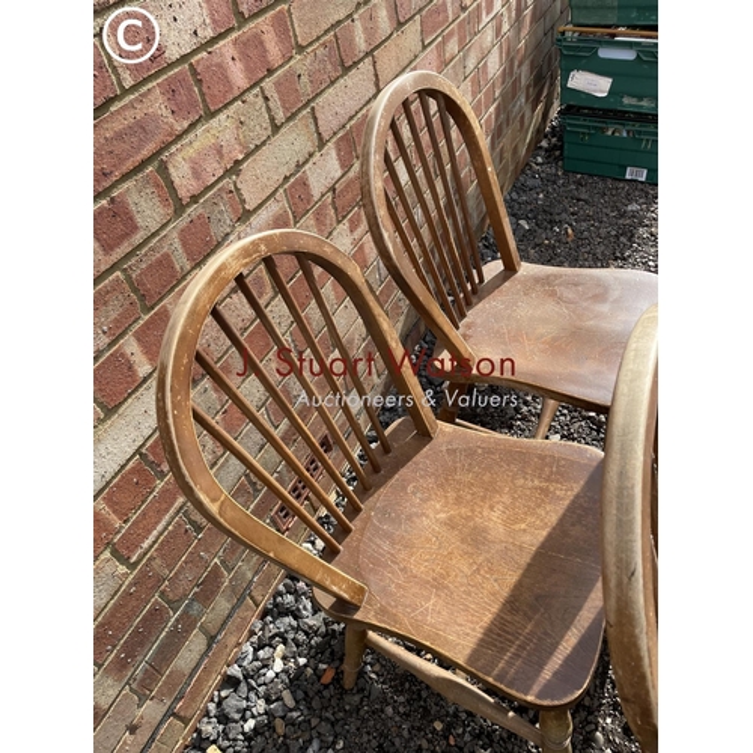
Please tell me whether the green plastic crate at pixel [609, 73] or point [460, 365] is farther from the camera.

green plastic crate at pixel [609, 73]

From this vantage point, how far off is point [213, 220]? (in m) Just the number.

1.59

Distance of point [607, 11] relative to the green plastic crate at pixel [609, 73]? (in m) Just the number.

0.21

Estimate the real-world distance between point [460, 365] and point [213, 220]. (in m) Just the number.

0.63

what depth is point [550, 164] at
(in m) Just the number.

3.34

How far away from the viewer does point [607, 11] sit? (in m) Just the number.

2.85

